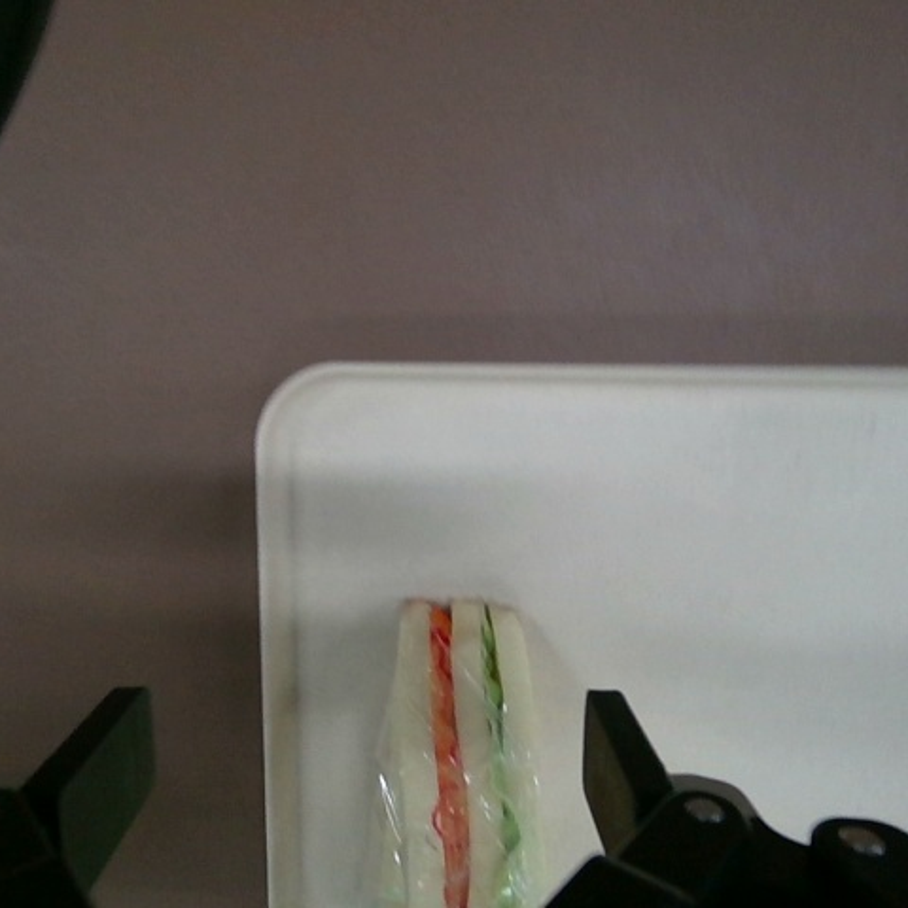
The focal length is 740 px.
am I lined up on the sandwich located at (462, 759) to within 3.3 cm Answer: No.
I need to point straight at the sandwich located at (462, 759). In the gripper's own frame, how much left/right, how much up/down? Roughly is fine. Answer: 2 cm to the right, 6 cm down.
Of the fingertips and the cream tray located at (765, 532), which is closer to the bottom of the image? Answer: The fingertips.
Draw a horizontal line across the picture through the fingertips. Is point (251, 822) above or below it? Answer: Below.
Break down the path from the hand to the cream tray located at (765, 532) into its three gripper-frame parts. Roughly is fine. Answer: 14 cm to the right, 1 cm up, 12 cm forward.
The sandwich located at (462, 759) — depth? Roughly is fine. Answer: 25 cm.
